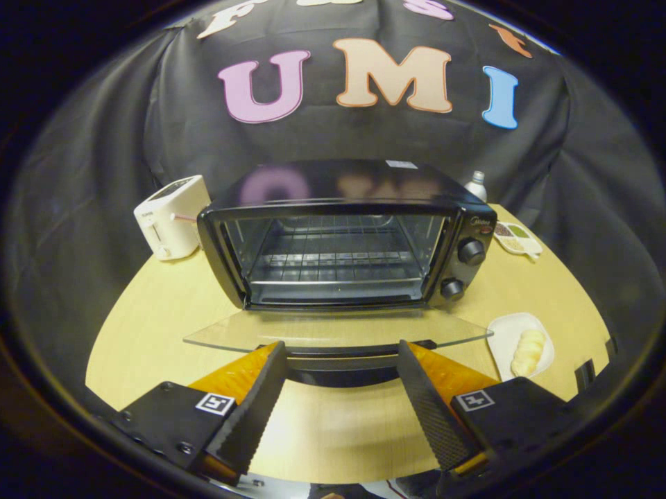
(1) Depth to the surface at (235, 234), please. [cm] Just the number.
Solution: 25.2
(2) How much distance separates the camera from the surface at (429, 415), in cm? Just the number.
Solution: 6.5
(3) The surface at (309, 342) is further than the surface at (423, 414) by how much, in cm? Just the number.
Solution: 20.7
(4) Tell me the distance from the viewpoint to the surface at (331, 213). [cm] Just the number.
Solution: 20.9
